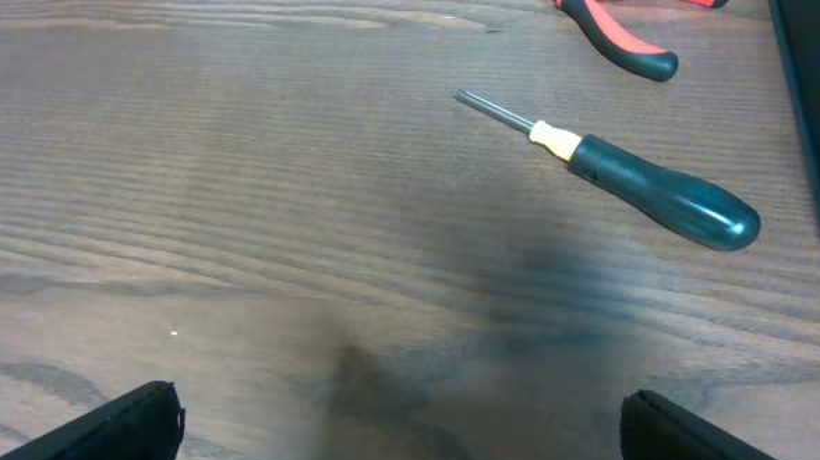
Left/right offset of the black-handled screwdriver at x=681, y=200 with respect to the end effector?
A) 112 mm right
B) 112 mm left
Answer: A
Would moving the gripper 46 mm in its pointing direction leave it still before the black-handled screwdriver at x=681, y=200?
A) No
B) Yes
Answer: B
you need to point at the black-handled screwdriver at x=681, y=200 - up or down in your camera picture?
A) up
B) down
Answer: A
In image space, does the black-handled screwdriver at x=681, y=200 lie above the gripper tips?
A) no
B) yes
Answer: B
